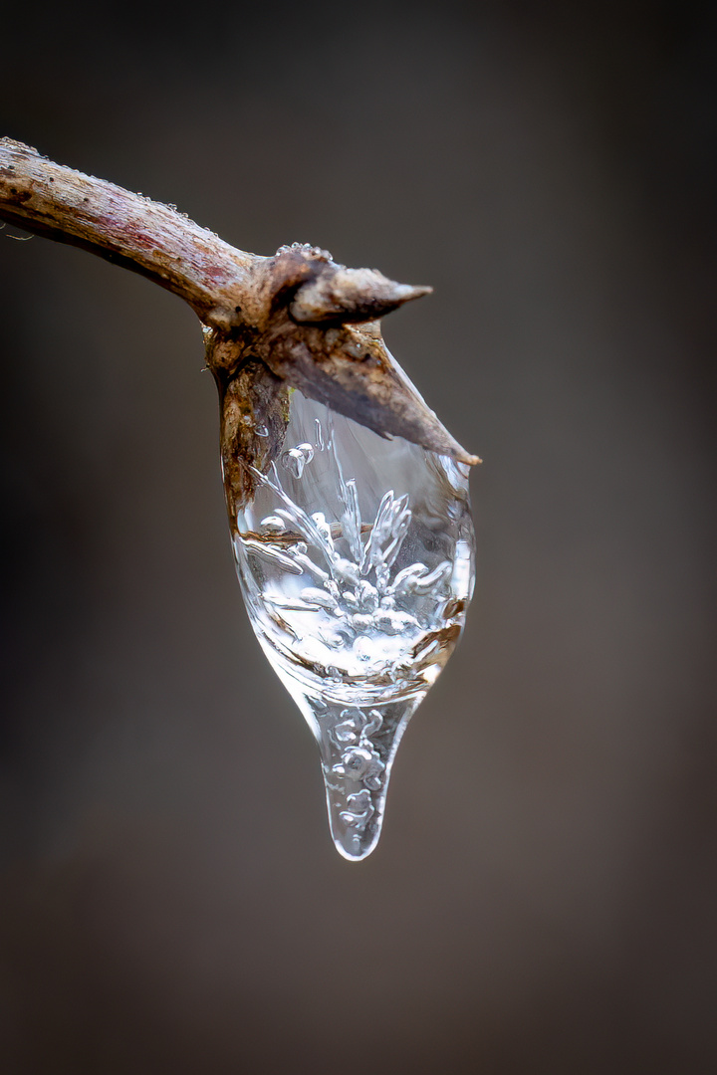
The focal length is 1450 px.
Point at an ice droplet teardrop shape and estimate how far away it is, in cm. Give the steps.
Pixel: (355, 593)
Edges: (349, 419), (361, 858)
Apparent size = √((361 − 349)² + (858 − 419)²) = 439 px
Actual size ≈ 1.3 cm
Distance = focal length × actual size ÷ apparent size = 1450 × 1.3 ÷ 439 = 4.3 cm
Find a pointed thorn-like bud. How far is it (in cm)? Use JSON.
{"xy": [359, 383], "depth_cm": 4.0}
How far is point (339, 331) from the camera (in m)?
0.040
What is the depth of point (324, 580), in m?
0.042
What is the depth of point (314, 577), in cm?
4.2
